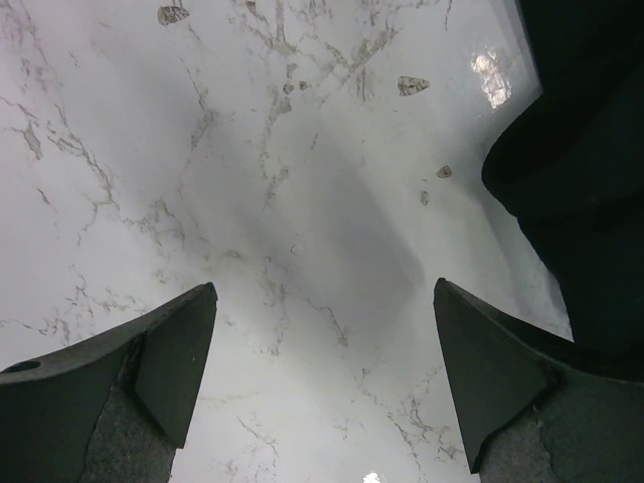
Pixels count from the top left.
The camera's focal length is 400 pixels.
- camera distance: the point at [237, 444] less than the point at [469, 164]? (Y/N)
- N
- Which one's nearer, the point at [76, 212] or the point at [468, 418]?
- the point at [468, 418]
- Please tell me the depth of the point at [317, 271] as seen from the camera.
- approx. 16.3cm
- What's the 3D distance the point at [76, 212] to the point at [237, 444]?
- approx. 13.3cm
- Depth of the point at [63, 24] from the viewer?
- approx. 13.5cm
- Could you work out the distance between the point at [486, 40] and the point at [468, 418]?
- approx. 12.2cm
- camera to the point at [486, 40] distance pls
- approx. 13.2cm
